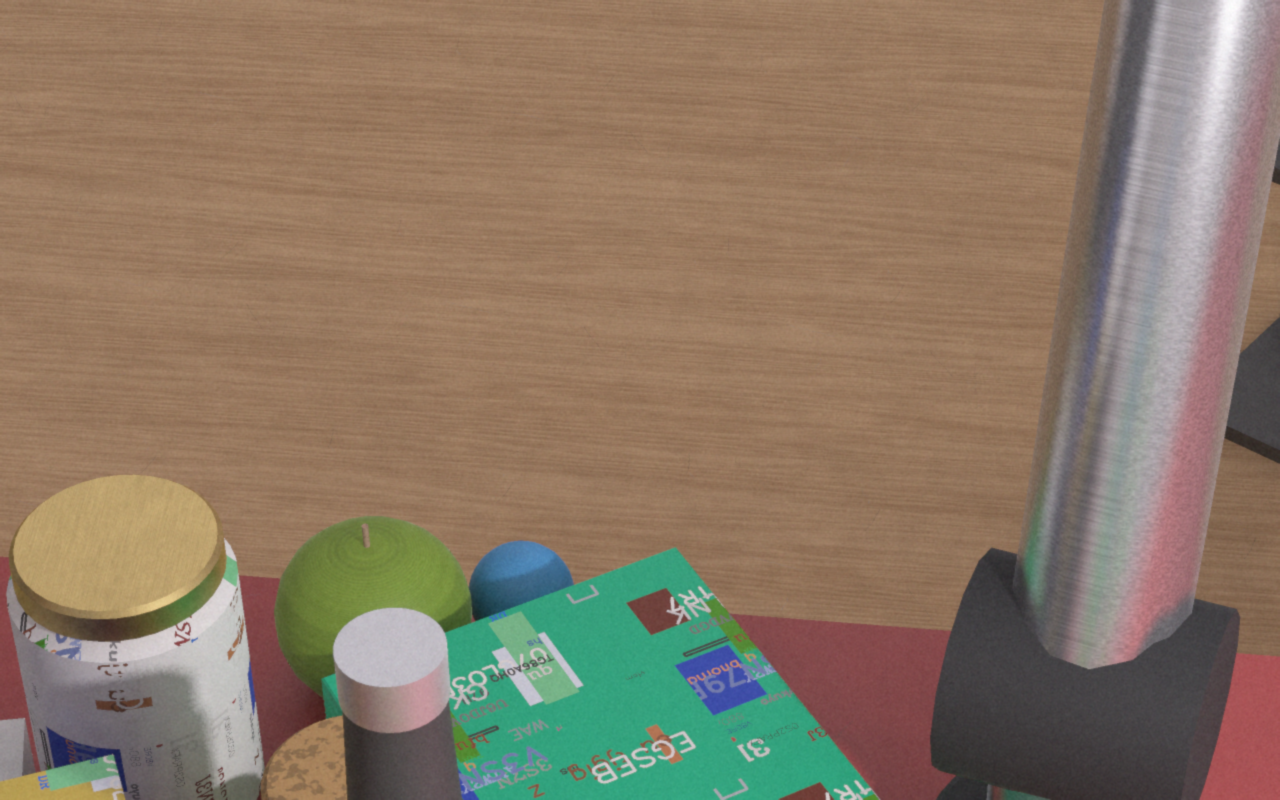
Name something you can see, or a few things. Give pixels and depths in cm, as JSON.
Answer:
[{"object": "jar", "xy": [136, 639], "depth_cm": 109.3}]

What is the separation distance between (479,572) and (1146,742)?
314 mm

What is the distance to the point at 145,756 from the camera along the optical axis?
1122mm

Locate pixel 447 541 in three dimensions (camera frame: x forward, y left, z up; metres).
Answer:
(2.497, 0.155, -0.114)

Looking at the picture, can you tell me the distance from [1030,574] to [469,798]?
0.722ft

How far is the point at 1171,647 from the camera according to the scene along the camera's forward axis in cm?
102.9

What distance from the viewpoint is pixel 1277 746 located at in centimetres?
120.0

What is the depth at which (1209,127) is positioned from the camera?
952mm

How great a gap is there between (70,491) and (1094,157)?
39.9 centimetres

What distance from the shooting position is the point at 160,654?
1094 mm

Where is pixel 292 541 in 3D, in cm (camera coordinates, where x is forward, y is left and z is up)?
(250.0, 28.0, -11.4)

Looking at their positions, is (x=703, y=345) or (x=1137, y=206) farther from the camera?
(x=703, y=345)

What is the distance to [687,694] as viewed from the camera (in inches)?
45.00

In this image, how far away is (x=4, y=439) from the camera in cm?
260.5

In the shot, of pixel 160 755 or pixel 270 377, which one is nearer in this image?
pixel 160 755

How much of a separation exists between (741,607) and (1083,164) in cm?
146.7

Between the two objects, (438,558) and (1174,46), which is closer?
(1174,46)

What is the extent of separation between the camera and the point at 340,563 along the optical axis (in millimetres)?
1186
